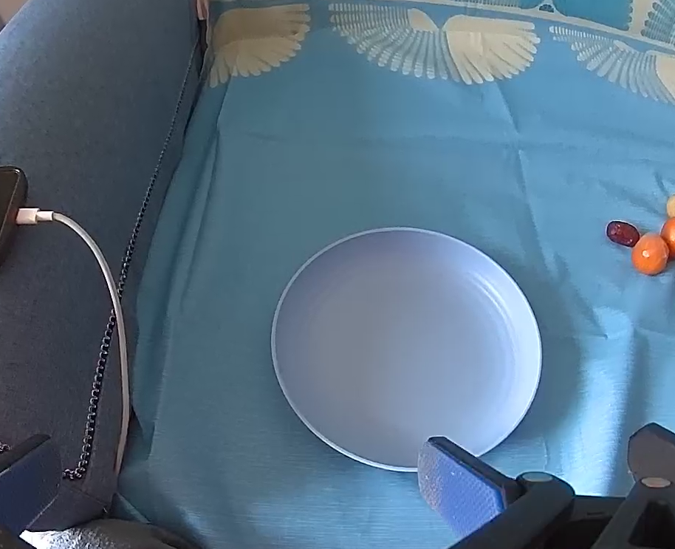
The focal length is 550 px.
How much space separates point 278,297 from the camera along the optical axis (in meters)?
0.41

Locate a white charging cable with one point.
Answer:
(122, 342)

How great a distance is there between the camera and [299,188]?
1.572 ft

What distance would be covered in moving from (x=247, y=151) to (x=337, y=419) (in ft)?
0.89

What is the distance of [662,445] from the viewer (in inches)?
4.47

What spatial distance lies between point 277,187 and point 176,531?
29.7 centimetres

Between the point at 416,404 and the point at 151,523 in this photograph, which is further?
the point at 416,404

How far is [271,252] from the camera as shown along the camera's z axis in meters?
0.43

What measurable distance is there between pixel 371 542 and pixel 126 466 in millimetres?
167

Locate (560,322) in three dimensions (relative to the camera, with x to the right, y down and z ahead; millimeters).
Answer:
(177, 35, 408)

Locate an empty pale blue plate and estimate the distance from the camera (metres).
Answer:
(408, 347), 0.390 metres

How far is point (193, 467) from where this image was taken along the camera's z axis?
0.33 meters

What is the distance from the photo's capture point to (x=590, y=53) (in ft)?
2.00

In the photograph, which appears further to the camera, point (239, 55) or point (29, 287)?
point (239, 55)

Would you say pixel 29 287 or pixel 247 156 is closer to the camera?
pixel 29 287

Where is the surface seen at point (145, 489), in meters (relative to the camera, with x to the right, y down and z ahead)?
(-0.120, 0.139, 0.319)

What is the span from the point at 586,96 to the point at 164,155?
0.47 metres

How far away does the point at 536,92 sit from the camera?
56.7 centimetres

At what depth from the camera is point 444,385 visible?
1.223 feet
